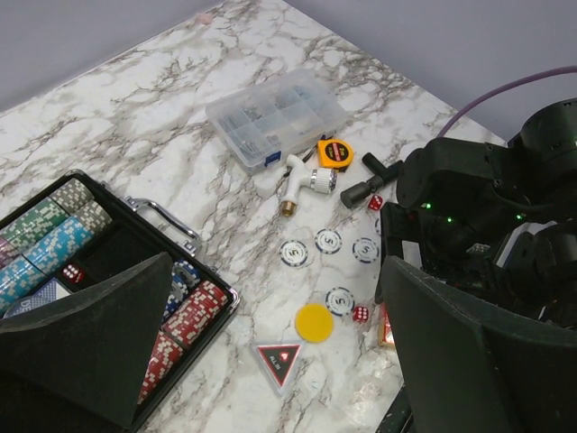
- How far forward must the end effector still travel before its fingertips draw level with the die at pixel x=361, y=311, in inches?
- 4.9 inches
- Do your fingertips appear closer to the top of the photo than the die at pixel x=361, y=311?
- yes
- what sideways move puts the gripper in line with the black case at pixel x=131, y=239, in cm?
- 20.5 centimetres left
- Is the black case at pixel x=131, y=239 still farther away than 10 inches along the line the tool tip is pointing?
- no
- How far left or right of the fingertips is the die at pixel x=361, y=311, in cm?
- 10.0 centimetres right
